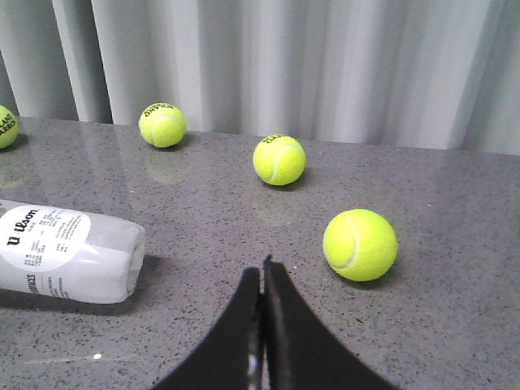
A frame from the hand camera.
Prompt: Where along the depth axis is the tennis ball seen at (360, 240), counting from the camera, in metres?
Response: 0.352 metres

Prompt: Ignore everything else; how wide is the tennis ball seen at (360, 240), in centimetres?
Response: 6.6 centimetres

